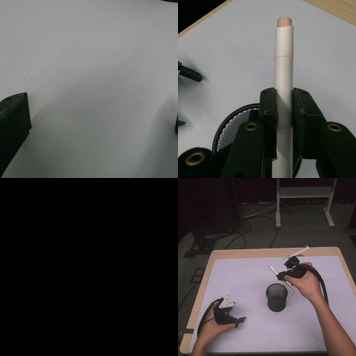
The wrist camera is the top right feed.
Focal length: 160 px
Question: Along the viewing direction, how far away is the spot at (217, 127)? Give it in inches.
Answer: Approximately 10.8 inches

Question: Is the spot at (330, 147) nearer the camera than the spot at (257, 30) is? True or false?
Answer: True

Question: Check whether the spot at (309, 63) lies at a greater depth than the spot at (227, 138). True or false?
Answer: True

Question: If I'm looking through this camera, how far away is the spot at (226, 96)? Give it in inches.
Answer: Approximately 11.8 inches

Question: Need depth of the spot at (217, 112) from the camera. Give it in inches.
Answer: Approximately 11.3 inches

